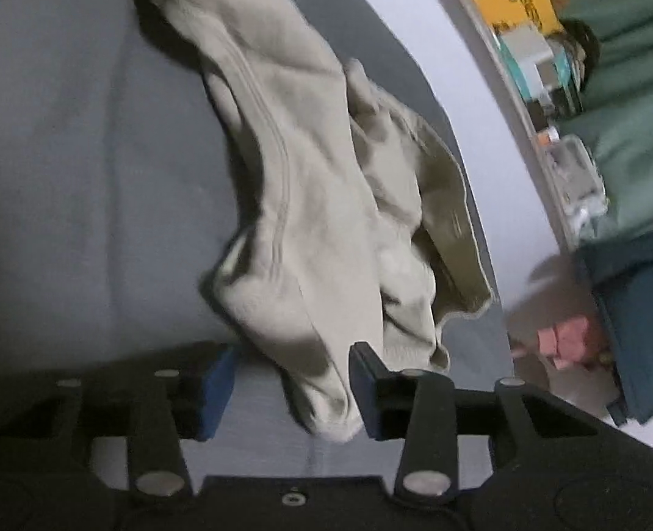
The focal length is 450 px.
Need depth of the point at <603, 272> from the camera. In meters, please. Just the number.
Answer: 1.219
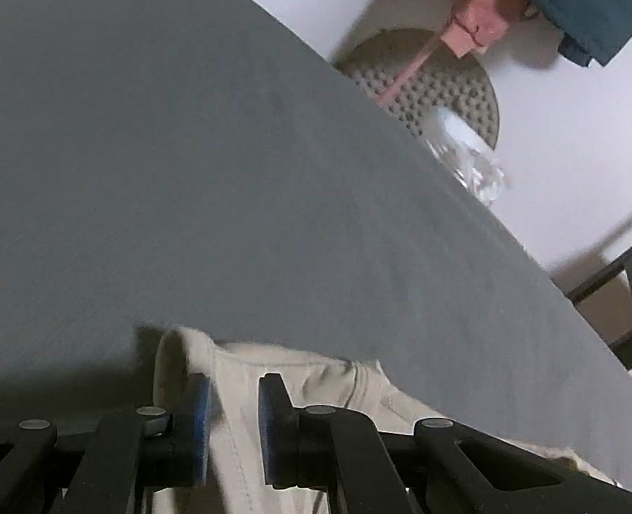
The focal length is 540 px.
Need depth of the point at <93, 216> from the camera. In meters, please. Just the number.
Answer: 0.195
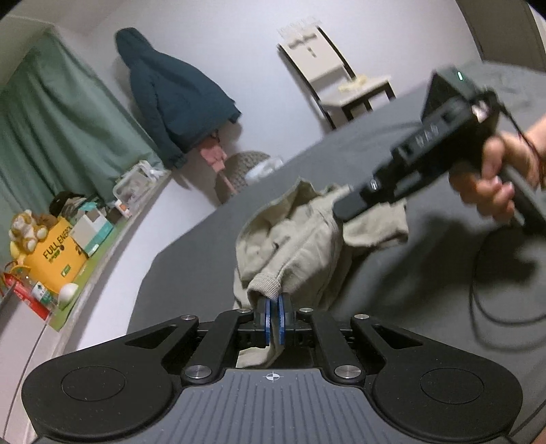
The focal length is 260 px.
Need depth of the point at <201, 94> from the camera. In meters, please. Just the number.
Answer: 1.247
